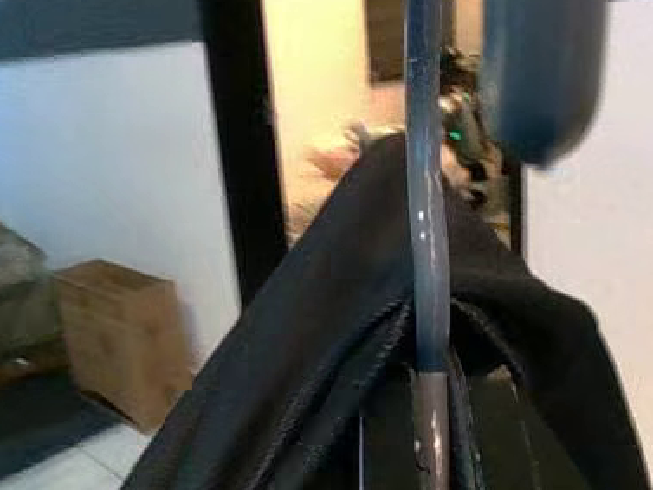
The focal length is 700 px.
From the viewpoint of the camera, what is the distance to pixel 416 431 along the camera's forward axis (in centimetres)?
7.8

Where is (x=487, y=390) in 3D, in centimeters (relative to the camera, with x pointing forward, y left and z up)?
(8.3, -1.9, -1.7)

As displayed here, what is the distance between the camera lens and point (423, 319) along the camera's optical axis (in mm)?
89

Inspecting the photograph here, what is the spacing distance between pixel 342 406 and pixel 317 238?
48mm

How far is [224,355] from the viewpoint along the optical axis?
0.126 m

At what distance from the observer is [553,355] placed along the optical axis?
0.108 m

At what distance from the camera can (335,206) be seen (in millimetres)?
132

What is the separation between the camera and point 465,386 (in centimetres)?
8.3

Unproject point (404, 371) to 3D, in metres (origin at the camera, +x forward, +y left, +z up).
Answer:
(0.086, -0.010, -0.016)

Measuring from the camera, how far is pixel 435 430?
3.08 inches

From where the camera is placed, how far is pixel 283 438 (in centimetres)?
9.1

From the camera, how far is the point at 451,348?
8.9cm

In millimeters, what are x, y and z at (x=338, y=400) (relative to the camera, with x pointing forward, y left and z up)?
(88, -2, -20)
